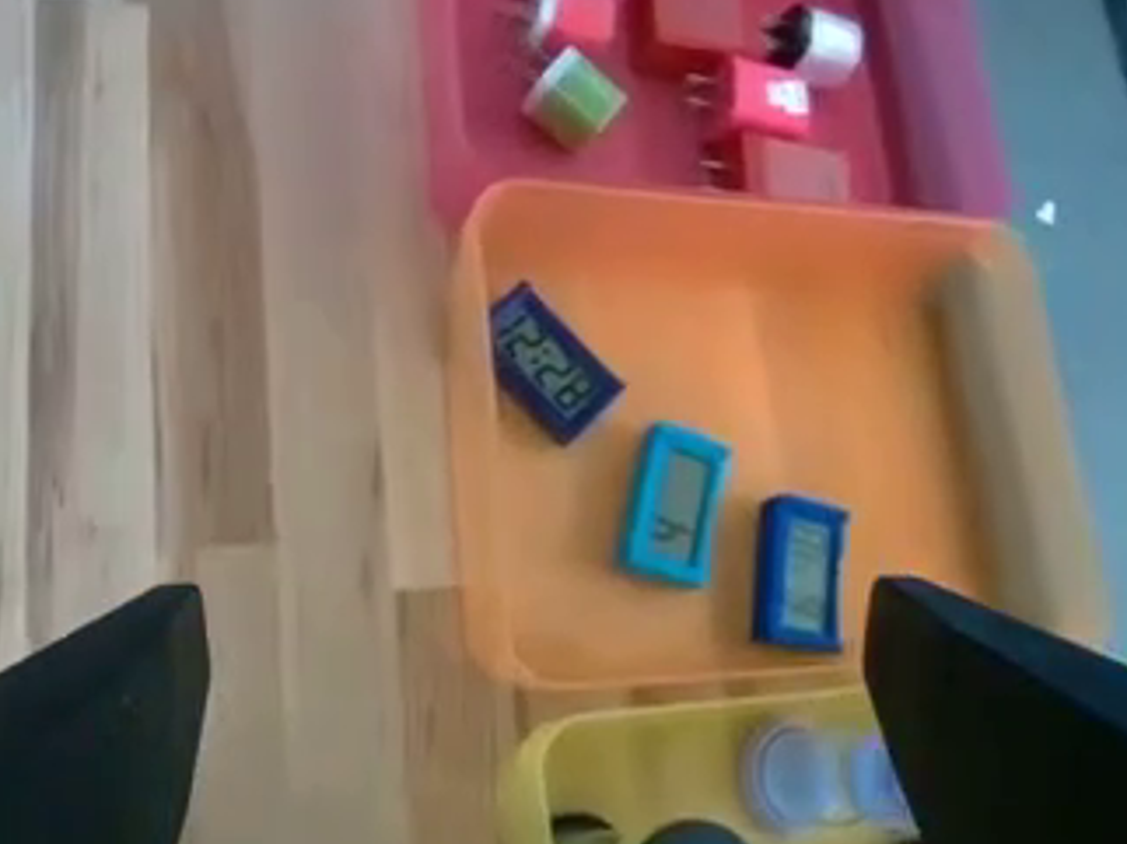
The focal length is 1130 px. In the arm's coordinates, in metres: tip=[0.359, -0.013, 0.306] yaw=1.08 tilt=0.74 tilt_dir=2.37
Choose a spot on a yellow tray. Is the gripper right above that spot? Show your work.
Yellow tray: pixel (537, 817)
Spot straight below the gripper: (261, 773)
Offset right in the image ≈ 0.084 m
Offset up in the image ≈ -0.014 m
Image right, in the arm's axes = (cos(yaw), sin(yaw)) = (cos(1.08), sin(1.08)) = (0.471, 0.882)
Image up, in the arm's axes = (-sin(yaw), cos(yaw)) = (-0.882, 0.471)
Move = offset right × image right + offset up × image up = 0.084 × (0.471, 0.882) + (-0.014) × (-0.882, 0.471) = (0.052, 0.067) m
New position = tip + move = (0.359, -0.013) + (0.052, 0.067) = (0.411, 0.054) m
Distance to move = √(0.052² + 0.067²) = 0.085 m
Lined up (within 0.02 m)? 0.085 ≥ 0.02, so no
